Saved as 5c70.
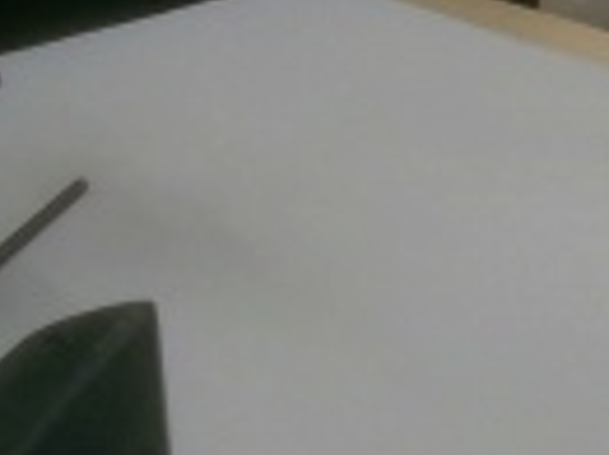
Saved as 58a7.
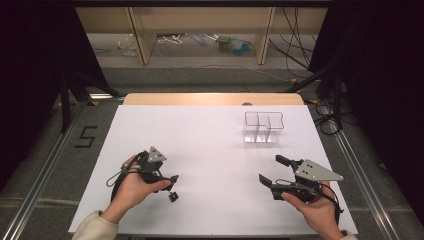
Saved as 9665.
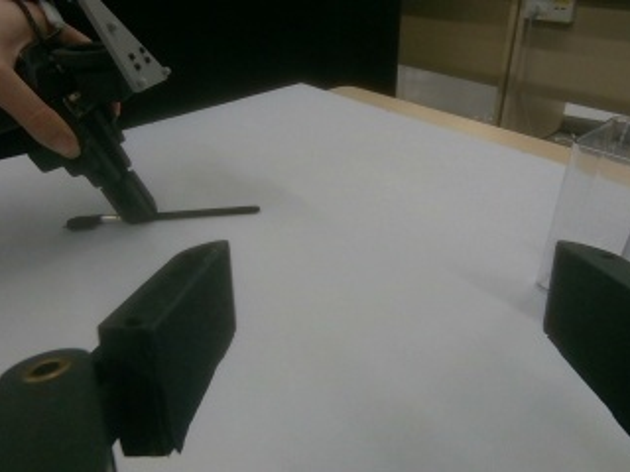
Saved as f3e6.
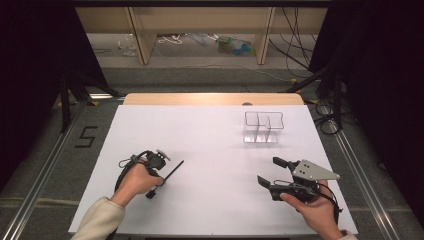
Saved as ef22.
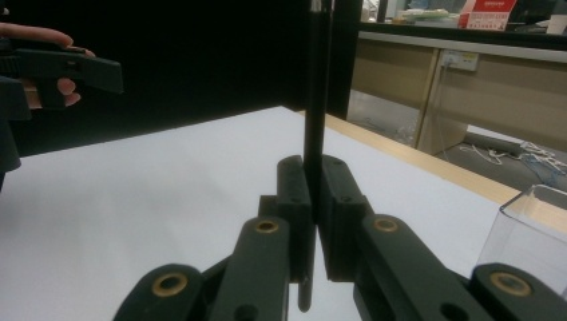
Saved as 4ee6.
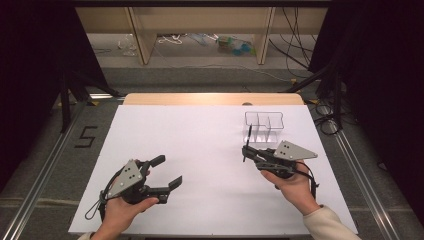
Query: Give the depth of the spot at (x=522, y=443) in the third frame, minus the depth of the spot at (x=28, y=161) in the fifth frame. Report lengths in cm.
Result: -23.4
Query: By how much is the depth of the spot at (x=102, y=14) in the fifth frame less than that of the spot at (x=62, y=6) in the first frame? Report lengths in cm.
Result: 44.4
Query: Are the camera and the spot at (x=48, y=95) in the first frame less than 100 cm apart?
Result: yes
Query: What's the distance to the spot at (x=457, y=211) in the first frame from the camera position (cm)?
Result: 40.9
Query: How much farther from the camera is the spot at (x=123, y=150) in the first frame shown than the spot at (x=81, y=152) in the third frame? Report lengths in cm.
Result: 17.1
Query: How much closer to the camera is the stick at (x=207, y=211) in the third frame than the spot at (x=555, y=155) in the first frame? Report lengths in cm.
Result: 7.1
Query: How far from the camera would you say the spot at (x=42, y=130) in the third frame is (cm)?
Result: 28.8
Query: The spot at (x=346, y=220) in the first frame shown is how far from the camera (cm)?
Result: 41.0
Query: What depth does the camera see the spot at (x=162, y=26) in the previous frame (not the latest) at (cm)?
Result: 70.9
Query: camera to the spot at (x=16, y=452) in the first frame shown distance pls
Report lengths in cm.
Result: 7.4
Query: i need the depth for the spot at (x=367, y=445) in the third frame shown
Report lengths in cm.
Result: 19.8
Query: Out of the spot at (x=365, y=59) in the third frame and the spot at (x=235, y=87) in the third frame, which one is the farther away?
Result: spot at (x=365, y=59) in the third frame
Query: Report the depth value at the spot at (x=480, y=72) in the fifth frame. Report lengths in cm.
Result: 133.4
